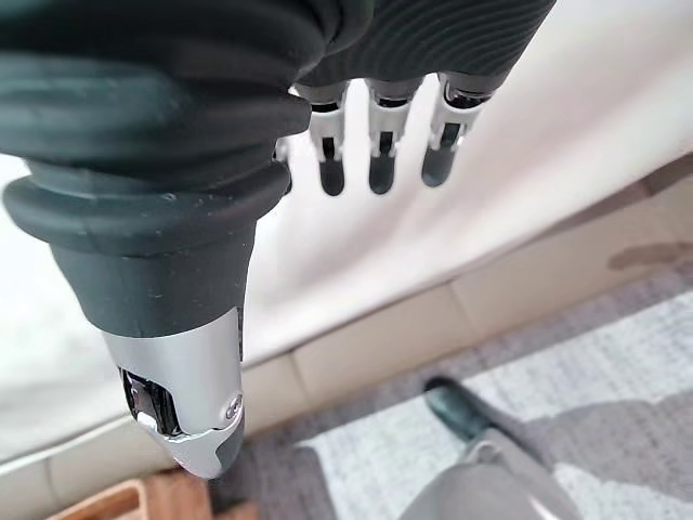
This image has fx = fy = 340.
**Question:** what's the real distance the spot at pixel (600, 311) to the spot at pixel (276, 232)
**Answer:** 54.0 centimetres

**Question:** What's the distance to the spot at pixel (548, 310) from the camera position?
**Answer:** 41.2 centimetres

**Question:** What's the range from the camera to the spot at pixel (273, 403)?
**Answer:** 44.9 centimetres

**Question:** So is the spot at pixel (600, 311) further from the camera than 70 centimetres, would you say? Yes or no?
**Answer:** no

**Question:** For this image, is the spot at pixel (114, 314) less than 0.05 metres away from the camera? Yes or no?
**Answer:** no

